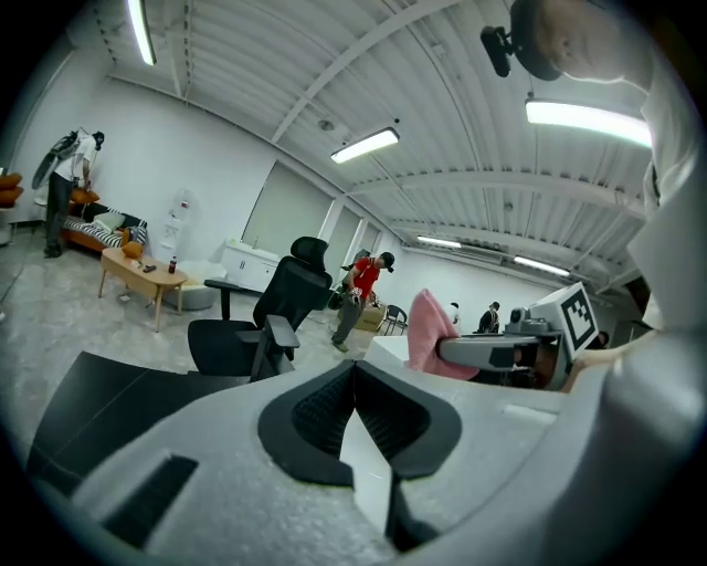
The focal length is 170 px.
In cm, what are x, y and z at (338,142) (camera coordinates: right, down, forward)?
(-24.9, -222.8, 227.0)

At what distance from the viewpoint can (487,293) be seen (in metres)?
3.738

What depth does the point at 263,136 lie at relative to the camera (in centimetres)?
219.6

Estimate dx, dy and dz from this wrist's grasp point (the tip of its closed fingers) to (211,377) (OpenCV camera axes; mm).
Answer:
(-304, 153, 143)

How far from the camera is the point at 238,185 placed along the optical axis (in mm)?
2359

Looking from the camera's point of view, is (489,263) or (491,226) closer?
(491,226)

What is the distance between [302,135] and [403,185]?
6.518ft

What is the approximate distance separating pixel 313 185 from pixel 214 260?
2561 millimetres

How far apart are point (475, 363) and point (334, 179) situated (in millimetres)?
4046

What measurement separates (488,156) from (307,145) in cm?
291.0

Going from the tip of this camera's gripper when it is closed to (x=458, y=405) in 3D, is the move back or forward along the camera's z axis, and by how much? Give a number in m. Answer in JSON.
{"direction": "back", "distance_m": 0.064}

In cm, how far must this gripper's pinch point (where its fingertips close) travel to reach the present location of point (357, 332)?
322.8

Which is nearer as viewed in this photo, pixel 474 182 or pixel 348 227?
pixel 474 182

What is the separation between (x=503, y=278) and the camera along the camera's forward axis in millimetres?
3529

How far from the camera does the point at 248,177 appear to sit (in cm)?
243.4

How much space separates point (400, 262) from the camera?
18.801ft

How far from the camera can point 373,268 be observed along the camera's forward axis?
2168 millimetres

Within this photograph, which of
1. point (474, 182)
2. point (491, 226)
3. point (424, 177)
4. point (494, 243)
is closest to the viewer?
point (474, 182)

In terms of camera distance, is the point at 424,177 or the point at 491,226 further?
the point at 491,226

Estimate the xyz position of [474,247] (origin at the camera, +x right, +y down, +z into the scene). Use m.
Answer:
(3.127, -0.812, 3.741)

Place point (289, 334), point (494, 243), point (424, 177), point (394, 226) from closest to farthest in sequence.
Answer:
point (289, 334), point (424, 177), point (494, 243), point (394, 226)

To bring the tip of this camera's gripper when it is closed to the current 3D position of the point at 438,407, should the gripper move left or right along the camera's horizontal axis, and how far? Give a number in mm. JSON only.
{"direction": "right", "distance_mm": 22}

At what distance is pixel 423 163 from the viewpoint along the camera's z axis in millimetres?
2120

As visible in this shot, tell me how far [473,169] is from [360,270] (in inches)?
84.22

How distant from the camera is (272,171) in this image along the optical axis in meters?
2.760

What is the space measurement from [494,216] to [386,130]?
252.3 centimetres

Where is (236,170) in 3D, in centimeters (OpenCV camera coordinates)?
(-204.0, -188.0, 225.4)
